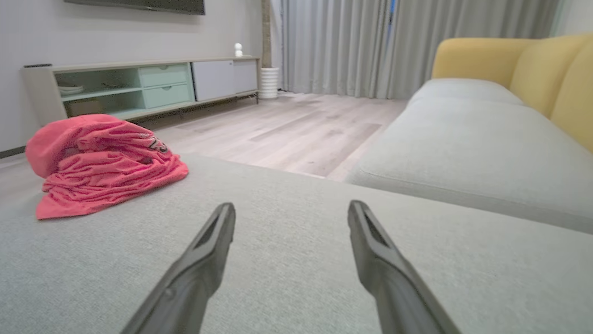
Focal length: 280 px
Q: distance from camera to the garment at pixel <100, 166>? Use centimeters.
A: Approx. 37.9 cm.
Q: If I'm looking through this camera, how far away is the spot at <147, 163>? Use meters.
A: Approx. 0.449 m.
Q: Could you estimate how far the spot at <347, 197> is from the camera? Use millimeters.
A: Approx. 412 mm.
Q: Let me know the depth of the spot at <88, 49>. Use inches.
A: Approx. 77.8 in.
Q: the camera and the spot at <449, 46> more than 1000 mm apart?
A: Yes.
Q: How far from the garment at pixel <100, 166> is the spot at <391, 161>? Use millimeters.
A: Approx. 550 mm.
